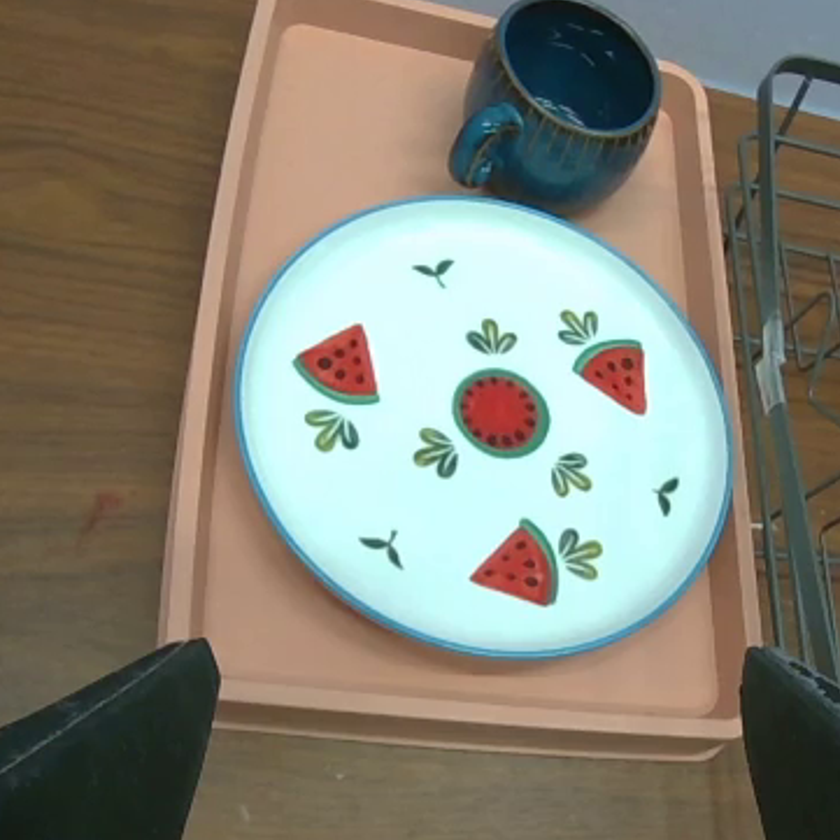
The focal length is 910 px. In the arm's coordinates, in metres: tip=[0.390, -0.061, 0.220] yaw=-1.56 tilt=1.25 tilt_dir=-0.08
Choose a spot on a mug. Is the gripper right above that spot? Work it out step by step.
Mug: pixel (564, 87)
Where the gripper would land: (338, 788)
Error right in the picture ≈ 0.075 m
Error up in the picture ≈ 0.319 m
Picture right, in the arm's axes = (cos(yaw), sin(yaw)) = (cos(-1.56), sin(-1.56)) = (0.011, -1.000)
Picture up, in the arm's axes = (-sin(yaw), cos(yaw)) = (1.000, 0.011)
Move = error right × picture right + error up × picture up = 0.075 × (0.011, -1.000) + 0.319 × (1.000, 0.011) = (0.320, -0.071) m
Target = tip + move = (0.390, -0.061) + (0.320, -0.071) = (0.710, -0.132) m
Length of the move = √(0.320² + (-0.071)²) = 0.328 m
Lined up (within 0.02 m)? 0.328 ≥ 0.02, so no
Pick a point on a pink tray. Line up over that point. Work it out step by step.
Pink tray: pixel (347, 117)
Where the gripper would land: (338, 788)
Error right in the picture ≈ -0.022 m
Error up in the picture ≈ 0.297 m
Picture right, in the arm's axes = (cos(yaw), sin(yaw)) = (cos(-1.56), sin(-1.56)) = (0.011, -1.000)
Picture up, in the arm's axes = (-sin(yaw), cos(yaw)) = (1.000, 0.011)
Move = error right × picture right + error up × picture up = -0.022 × (0.011, -1.000) + 0.297 × (1.000, 0.011) = (0.297, 0.025) m
Target = tip + move = (0.390, -0.061) + (0.297, 0.025) = (0.687, -0.036) m
Length of the move = √(0.297² + 0.025²) = 0.298 m
Already lined up (within 0.02 m)? 0.298 ≥ 0.02, so no
